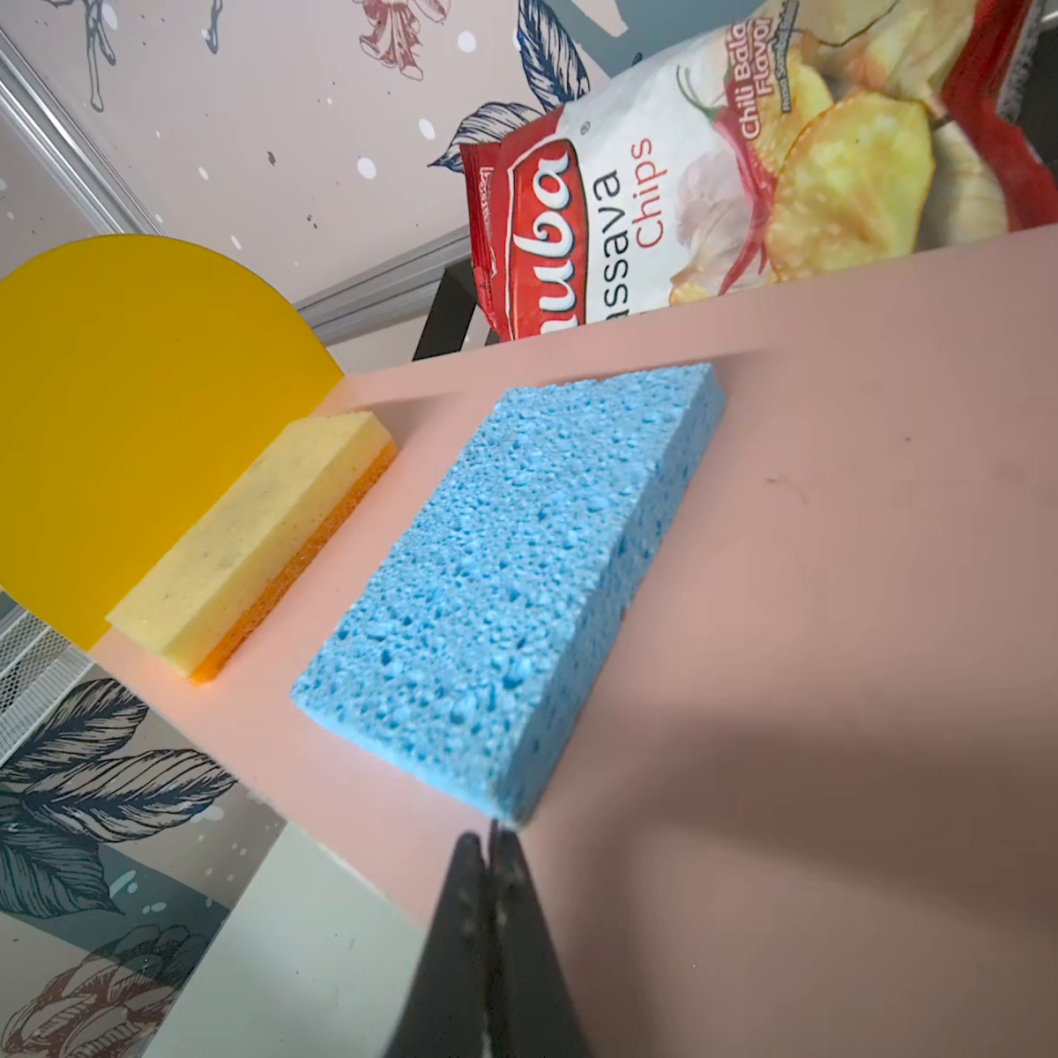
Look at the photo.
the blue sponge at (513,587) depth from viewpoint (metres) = 0.140
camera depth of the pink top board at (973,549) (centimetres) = 10.6
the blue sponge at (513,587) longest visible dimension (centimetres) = 11.8
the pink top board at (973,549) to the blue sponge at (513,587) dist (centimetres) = 8.8
